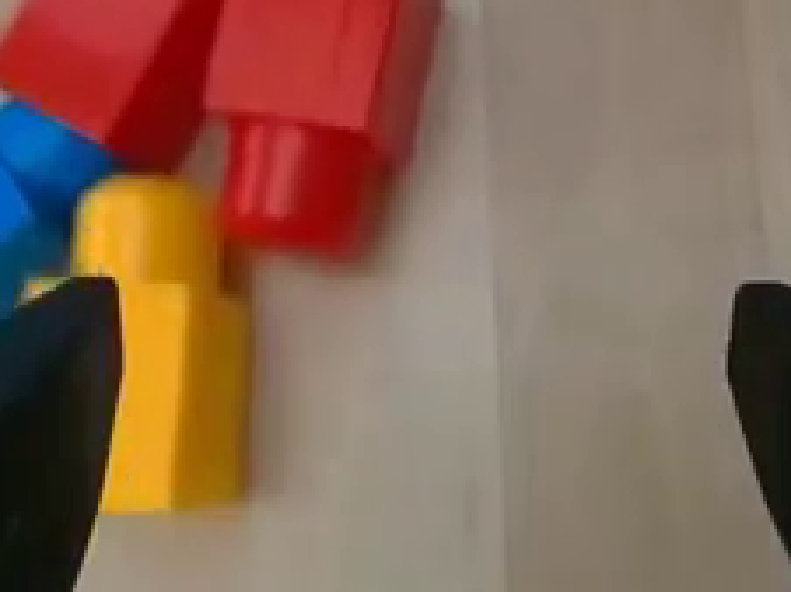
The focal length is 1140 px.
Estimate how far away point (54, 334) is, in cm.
9.1
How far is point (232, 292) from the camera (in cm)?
21.8
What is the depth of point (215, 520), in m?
0.208
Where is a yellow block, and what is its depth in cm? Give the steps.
Position in the image: (162, 348)
Endpoints: (144, 172), (188, 509)
Apparent size = sqrt((188 - 144)^2 + (509 - 172)^2) = 340 px
Physical size ≈ 5.7 cm
Distance = focal length * physical size / apparent size = 1140 * 5.7 / 340 = 19.1 cm
